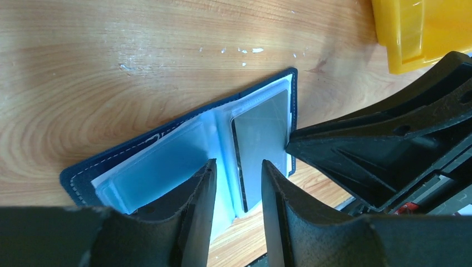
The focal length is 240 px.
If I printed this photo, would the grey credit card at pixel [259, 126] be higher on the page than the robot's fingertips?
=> Yes.
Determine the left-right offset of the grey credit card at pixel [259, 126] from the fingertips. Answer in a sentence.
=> The TCP must translate sideways to align with the grey credit card, by 1.5 centimetres right.
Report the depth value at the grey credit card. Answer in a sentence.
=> The estimated depth of the grey credit card from the camera is 16.7 centimetres.
